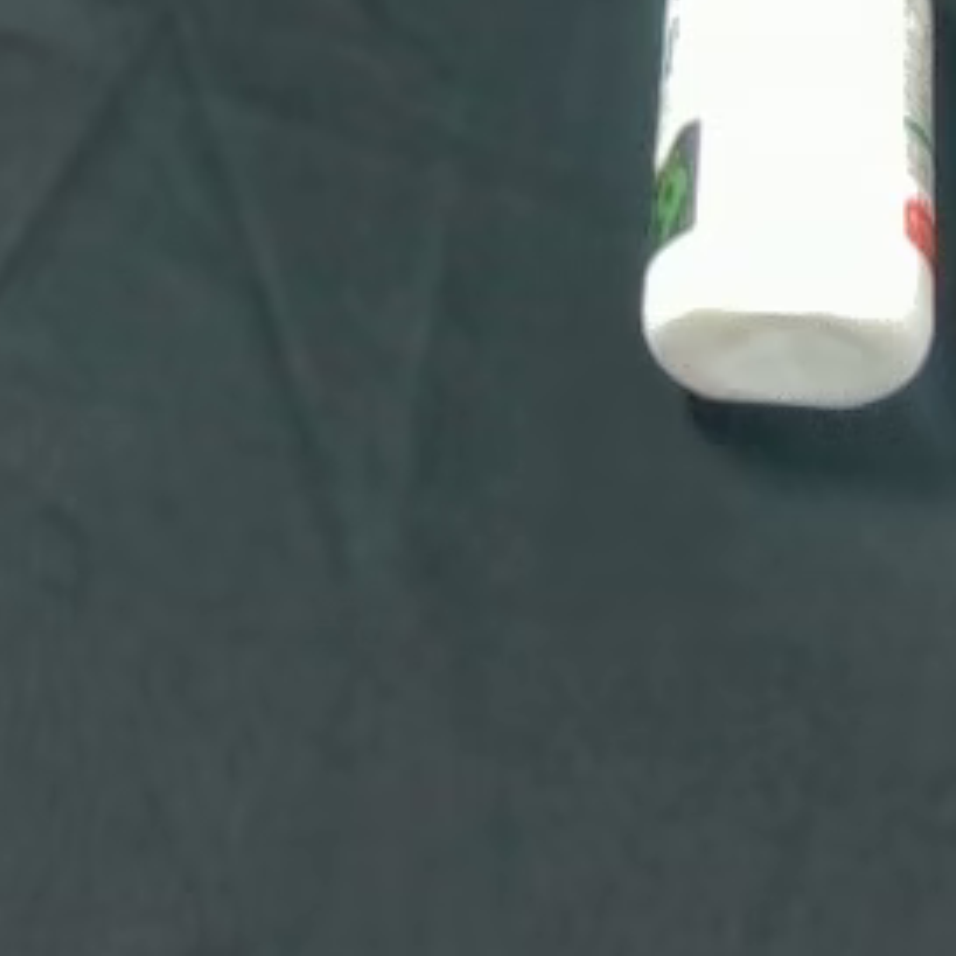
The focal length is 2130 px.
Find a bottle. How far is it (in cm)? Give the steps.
Location: (793, 225)
Opposite edges: (661, 61), (930, 82)
Apparent span = √((930 - 661)² + (82 - 61)²) = 270 px
Actual span ≈ 5.6 cm
Depth = focal length · actual span / apparent span = 2130 · 5.6 / 270 = 44.2 cm
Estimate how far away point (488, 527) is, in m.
0.42
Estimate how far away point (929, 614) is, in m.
0.41
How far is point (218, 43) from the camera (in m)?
0.49
